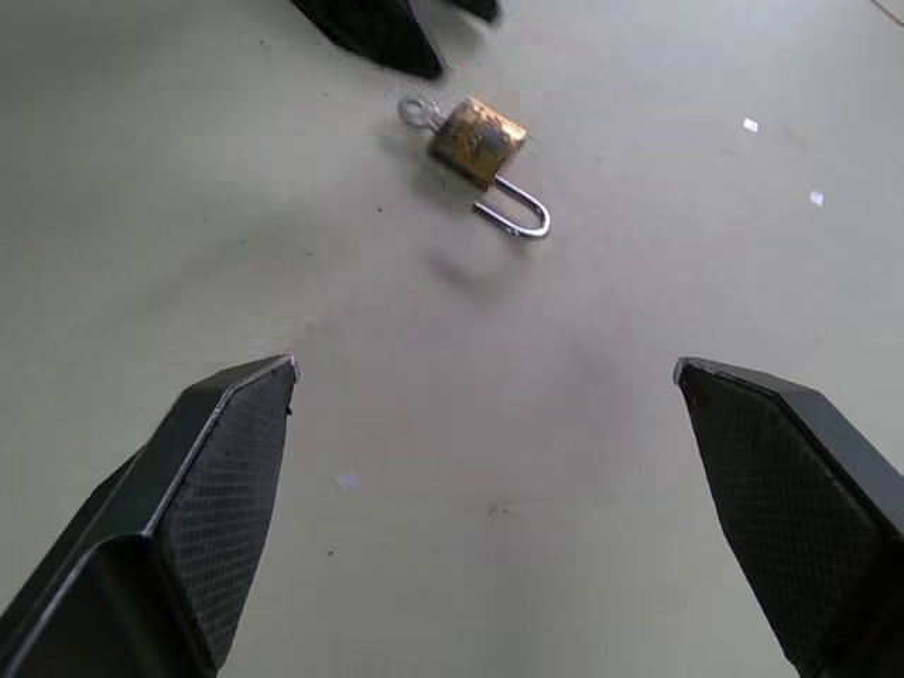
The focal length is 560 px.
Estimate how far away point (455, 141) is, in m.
0.175
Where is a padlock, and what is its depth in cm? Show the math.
Location: (475, 141)
Edges: (464, 176), (523, 129)
Apparent size = √((523 - 464)² + (176 - 129)²) = 75 px
True size ≈ 2.5 cm
Depth = focal length · true size / apparent size = 560 · 2.5 / 75 = 18.7 cm
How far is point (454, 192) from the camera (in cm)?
17.0
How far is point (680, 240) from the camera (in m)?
0.173
